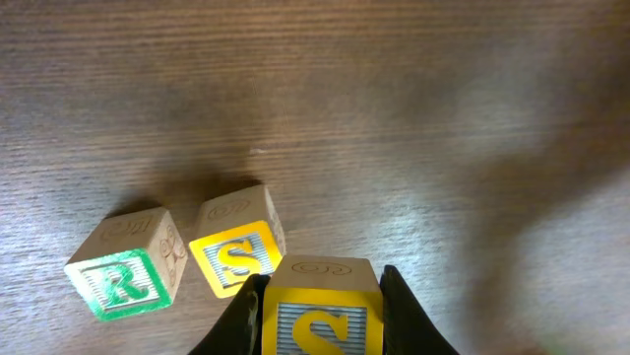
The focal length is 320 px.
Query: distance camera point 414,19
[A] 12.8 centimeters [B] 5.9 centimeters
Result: [A]
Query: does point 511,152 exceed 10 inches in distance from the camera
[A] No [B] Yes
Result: [A]
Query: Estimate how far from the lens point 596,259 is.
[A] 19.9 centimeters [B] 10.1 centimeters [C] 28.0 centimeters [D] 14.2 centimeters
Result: [A]
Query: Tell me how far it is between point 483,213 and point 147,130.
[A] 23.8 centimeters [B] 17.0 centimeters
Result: [B]
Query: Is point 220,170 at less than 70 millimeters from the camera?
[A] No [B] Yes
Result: [A]
